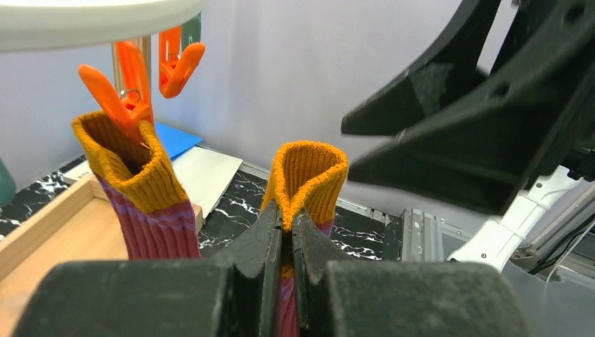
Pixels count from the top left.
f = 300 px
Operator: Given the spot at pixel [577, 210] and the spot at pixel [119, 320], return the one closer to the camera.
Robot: spot at pixel [119, 320]
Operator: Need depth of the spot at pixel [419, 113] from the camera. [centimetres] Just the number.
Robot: 20.2
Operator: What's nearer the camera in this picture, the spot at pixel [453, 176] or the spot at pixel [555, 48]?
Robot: spot at pixel [555, 48]
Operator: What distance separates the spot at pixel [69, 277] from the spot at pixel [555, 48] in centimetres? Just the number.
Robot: 15.5
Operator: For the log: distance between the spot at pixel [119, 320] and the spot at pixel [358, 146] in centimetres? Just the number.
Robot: 68.5
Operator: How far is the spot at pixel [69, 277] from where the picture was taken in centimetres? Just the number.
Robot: 3.3
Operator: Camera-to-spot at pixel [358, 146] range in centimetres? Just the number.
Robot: 69.0
